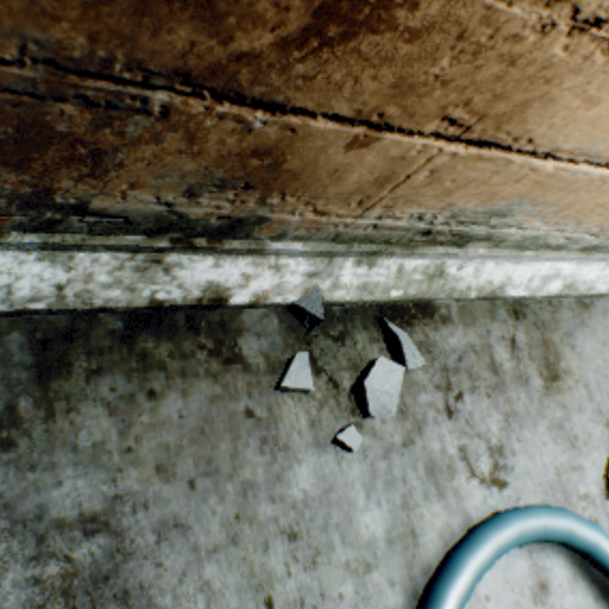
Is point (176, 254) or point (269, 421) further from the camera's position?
point (269, 421)

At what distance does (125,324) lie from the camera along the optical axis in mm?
1467

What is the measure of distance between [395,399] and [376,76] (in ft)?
3.06

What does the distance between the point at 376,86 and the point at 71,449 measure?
33.8 inches

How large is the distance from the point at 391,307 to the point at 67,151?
1063 mm

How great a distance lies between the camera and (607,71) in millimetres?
1161

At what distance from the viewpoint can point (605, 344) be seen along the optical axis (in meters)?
2.36

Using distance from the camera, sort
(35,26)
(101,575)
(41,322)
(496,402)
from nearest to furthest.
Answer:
(35,26)
(101,575)
(41,322)
(496,402)

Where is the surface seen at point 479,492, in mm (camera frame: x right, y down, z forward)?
(463, 489, 1799)

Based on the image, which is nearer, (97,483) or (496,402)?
(97,483)

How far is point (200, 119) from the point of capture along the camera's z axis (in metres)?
1.03

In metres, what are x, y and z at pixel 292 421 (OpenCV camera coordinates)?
(-0.02, 0.26, 1.59)

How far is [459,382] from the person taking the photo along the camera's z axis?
1915 mm

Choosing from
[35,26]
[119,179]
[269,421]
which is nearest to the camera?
[35,26]

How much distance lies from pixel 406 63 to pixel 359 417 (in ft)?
3.05

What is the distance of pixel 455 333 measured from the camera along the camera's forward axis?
6.50ft

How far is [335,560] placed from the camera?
1512mm

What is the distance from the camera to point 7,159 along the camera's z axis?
1027 mm

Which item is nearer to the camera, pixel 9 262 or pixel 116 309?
pixel 9 262

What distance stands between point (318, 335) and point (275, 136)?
70 centimetres

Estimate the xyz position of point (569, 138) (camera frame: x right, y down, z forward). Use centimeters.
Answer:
(55, -34, 137)

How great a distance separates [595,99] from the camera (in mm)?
1245

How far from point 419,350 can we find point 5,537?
110cm
